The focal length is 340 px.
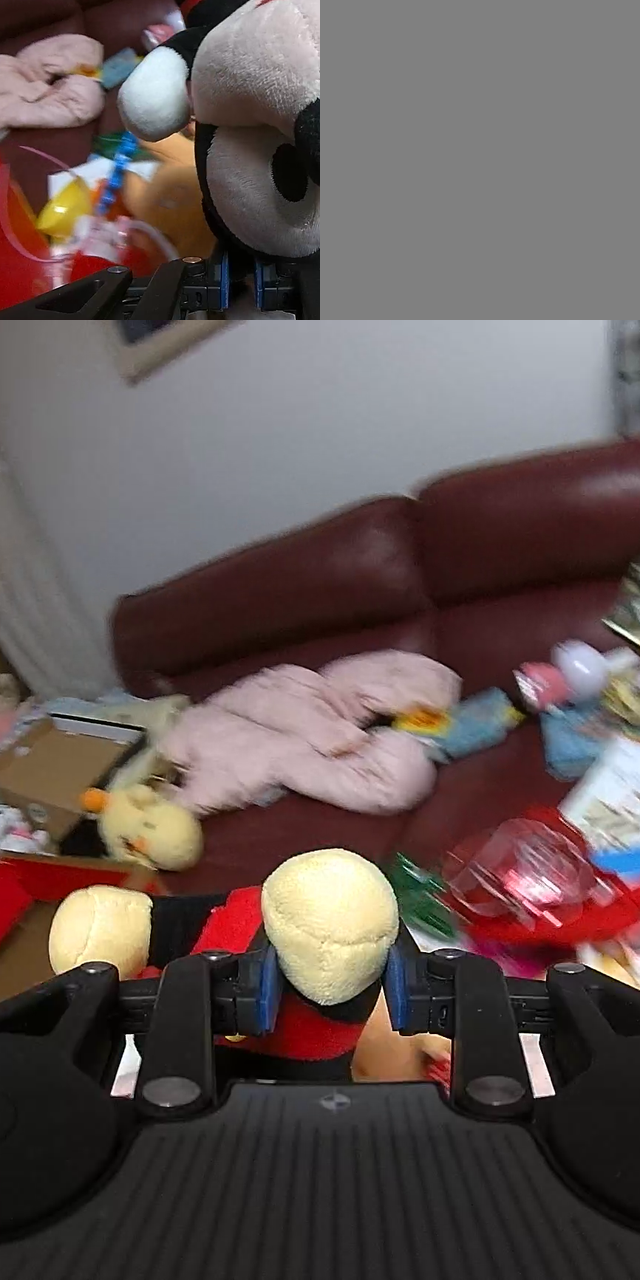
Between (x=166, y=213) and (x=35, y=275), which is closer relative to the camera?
(x=166, y=213)

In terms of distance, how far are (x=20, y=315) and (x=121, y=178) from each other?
1.032ft

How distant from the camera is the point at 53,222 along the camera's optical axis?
1.468 ft

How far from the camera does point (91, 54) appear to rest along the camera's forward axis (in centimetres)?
99.9

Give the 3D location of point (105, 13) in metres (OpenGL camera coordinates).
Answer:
(-0.197, 0.473, -1.045)

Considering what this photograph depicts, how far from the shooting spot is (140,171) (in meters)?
0.39

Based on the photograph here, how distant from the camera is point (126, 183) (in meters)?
0.39

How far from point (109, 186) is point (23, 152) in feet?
1.49

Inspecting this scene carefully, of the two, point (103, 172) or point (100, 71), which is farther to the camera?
point (100, 71)

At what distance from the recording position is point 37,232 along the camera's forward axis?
42.4 centimetres

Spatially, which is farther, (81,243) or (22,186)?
(22,186)

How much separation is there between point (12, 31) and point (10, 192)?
856 mm

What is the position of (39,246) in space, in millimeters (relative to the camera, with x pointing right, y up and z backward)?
(-159, -108, -412)

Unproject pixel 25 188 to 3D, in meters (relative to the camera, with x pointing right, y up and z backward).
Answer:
(-0.269, -0.054, -0.641)

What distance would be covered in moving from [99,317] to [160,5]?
3.542 feet

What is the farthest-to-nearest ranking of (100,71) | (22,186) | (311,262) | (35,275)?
(100,71)
(22,186)
(35,275)
(311,262)

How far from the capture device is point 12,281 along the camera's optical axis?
30.8 centimetres

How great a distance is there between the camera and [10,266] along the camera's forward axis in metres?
0.31

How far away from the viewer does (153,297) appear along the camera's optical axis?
8.2 cm

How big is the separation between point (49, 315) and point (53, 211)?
1.390 feet

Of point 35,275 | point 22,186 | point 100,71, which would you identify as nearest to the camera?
point 35,275

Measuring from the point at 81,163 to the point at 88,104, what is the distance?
182mm

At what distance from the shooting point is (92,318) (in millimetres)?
72
